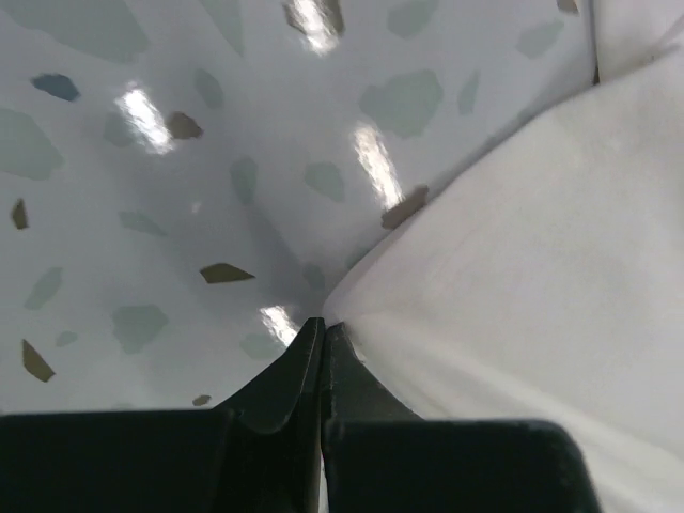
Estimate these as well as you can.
Input: Is the white cloth located at <534, 268> nearer the camera than the surface at <562, 52>, or is it the reverse?
Output: The surface at <562, 52>.
Input: Please compare the surface at <560, 455> and the surface at <437, 71> and say which is nearer to the camera.
Output: The surface at <560, 455>.
Input: What's the range from the camera to the surface at <470, 118>?
Output: 14 centimeters.
